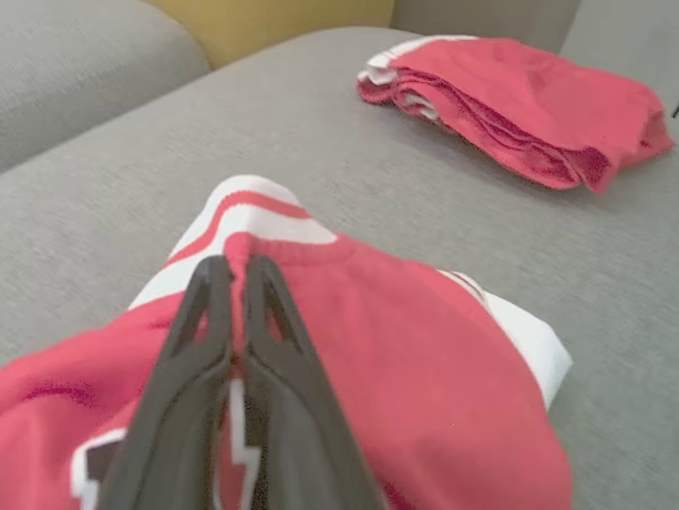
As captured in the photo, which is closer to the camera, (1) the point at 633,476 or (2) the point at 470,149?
(1) the point at 633,476

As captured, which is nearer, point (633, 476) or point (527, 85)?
point (633, 476)

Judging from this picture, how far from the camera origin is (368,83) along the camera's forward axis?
34.5 centimetres

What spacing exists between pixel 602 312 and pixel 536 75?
14.0cm

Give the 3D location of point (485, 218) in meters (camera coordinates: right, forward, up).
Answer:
(0.073, 0.295, 0.019)

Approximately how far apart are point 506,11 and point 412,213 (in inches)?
22.28

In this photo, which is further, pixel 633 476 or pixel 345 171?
pixel 345 171

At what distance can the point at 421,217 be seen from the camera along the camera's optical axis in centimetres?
28.4

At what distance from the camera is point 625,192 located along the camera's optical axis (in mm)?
345

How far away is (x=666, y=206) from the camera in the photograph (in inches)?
13.55

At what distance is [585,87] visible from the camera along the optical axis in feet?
1.12

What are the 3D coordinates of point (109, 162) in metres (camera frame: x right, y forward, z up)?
(-0.123, 0.273, 0.049)

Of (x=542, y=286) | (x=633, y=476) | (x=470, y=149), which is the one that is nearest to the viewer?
(x=633, y=476)

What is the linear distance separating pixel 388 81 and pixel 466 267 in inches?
5.19

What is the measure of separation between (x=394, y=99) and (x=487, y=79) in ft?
0.17

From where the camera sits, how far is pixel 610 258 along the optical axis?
29.7cm

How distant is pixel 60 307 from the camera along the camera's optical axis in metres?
0.20

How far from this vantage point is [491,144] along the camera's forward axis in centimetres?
31.4

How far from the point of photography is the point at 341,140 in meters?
0.32

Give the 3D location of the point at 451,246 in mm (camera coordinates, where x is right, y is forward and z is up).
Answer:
(52, 274, 4)

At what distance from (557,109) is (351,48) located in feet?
0.54

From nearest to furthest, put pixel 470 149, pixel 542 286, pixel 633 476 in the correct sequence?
pixel 633 476
pixel 542 286
pixel 470 149

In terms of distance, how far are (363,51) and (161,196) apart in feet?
0.73
